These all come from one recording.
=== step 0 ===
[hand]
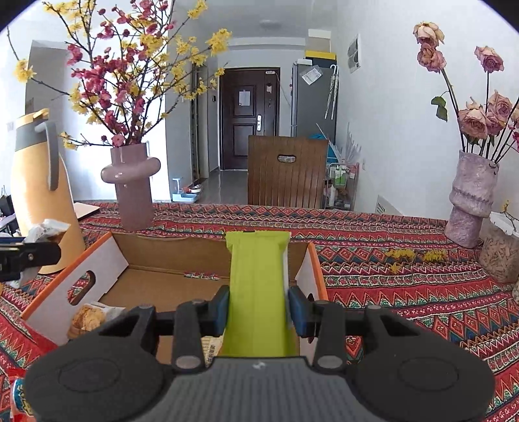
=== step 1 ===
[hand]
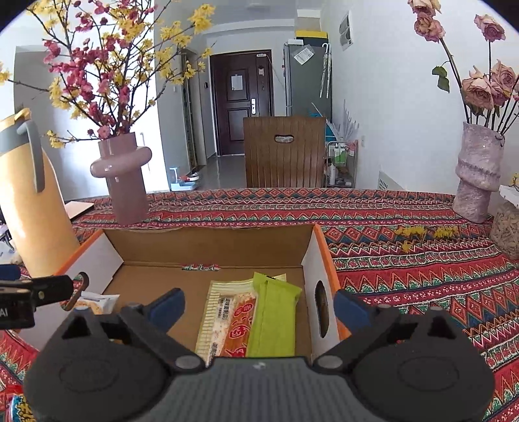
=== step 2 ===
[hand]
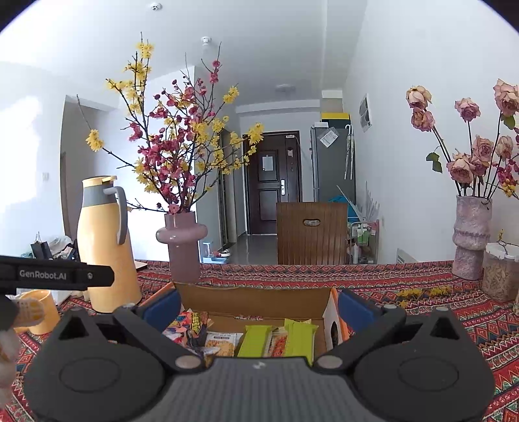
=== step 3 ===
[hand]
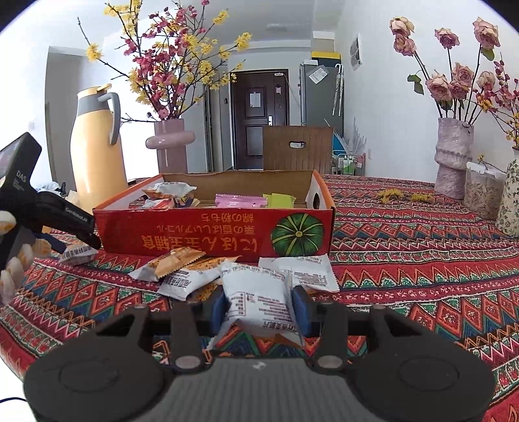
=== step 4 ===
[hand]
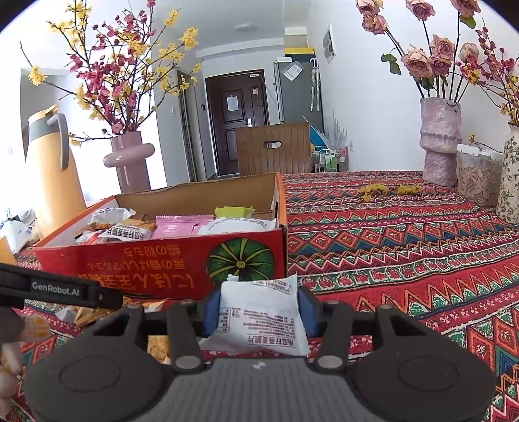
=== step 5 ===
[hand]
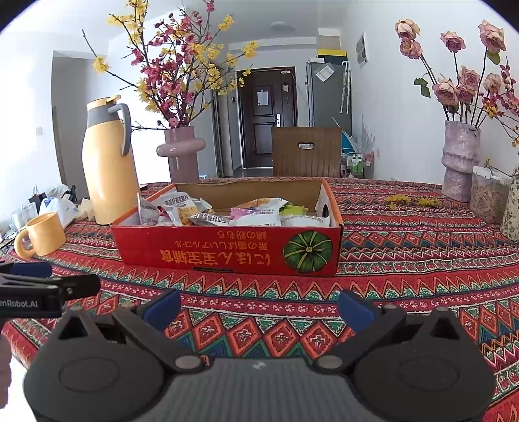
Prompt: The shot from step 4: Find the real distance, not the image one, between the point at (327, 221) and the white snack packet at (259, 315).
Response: 27.6 cm

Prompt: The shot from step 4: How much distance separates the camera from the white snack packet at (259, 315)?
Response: 11.6 cm

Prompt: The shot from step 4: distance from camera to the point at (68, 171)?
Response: 39.0 cm

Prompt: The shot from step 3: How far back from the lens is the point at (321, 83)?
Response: 260.0 cm

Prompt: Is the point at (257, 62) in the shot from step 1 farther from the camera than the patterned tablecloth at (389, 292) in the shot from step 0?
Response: Yep

